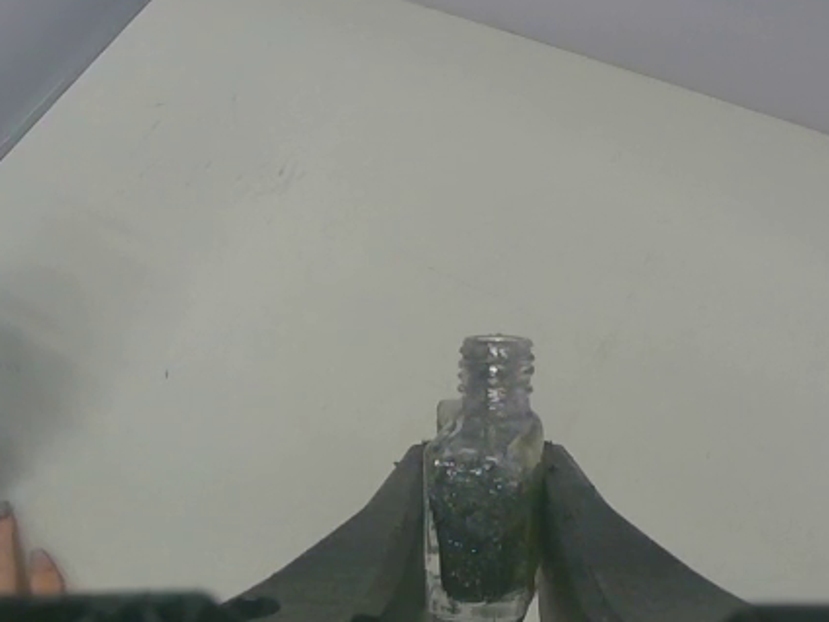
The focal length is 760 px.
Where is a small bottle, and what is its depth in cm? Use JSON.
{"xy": [482, 459], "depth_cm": 11.5}
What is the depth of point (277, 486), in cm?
54.5
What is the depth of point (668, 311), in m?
0.578
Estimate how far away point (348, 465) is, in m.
0.547
